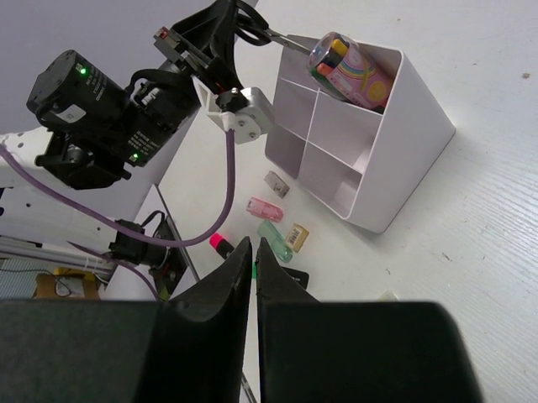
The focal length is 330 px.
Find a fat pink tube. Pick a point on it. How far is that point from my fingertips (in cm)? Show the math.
Where the fingertips would meet: at (255, 243), depth: about 14.9 cm
Fat pink tube: at (352, 66), depth: about 29.3 cm
Forward = object depth - fingertip depth = 29.3 - 14.9 = 14.4 cm
Right of the fingertips: about 8.1 cm
Down from the fingertips: about -14.2 cm
Distance = sqrt(forward^2 + right^2 + down^2) = sqrt(14.4^2 + 8.1^2 + (-14.2)^2) = 21.8 cm
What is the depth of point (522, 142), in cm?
29.6
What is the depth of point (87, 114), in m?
0.305
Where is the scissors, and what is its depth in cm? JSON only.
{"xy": [259, 31], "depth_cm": 37.7}
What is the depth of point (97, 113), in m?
0.307
